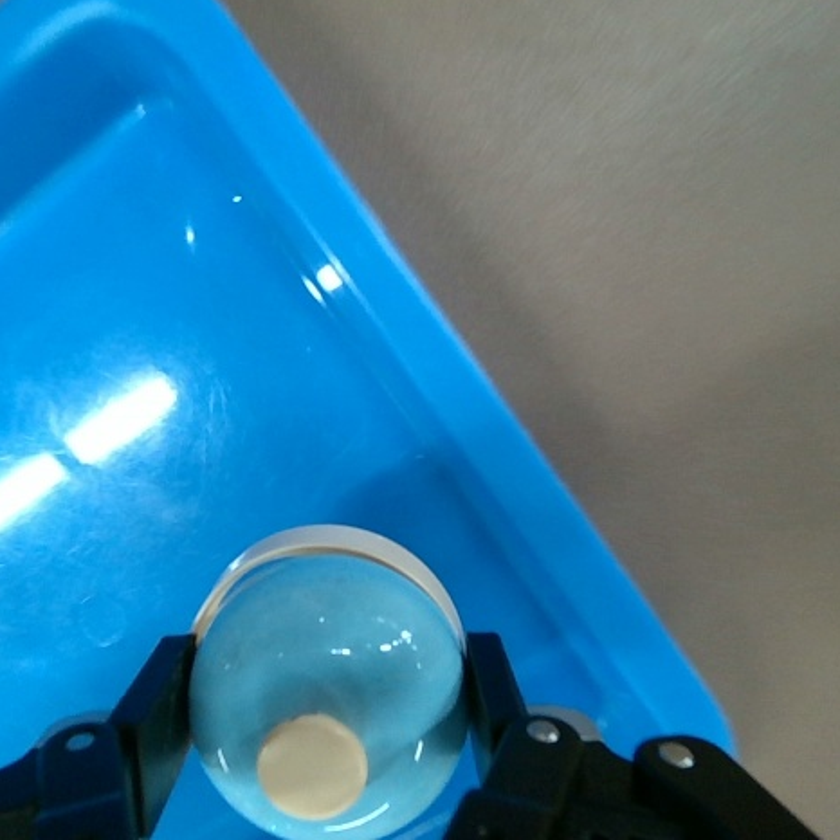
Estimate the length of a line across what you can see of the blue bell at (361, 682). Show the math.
Physical span ≈ 5.3 cm
Edge pixels: (190, 682), (462, 682)
Span in pixels = 462 − 190 = 272 px
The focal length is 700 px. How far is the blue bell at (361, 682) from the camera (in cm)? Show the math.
Distance = focal length × physical span ÷ span in pixels = 700 × 5.3 ÷ 272 = 13.6 cm
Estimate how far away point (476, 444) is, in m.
0.157
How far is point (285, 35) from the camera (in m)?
0.180
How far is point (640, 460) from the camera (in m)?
0.186
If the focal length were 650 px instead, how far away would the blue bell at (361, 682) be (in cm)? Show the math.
Distance = focal length × physical span ÷ span in pixels = 650 × 5.3 ÷ 272 = 12.7 cm
